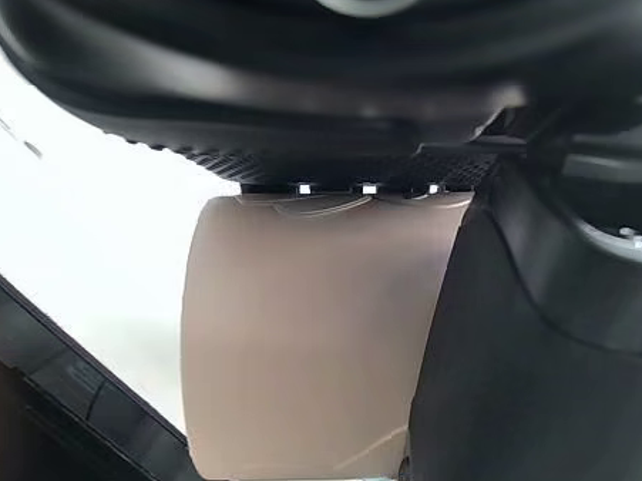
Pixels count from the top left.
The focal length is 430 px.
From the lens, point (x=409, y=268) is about 0.086 metres away.
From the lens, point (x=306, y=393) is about 0.086 metres away.
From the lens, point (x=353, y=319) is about 0.086 metres away.
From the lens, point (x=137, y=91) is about 0.056 metres away.
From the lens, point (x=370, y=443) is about 0.085 metres away.
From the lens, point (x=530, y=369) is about 0.059 metres away.
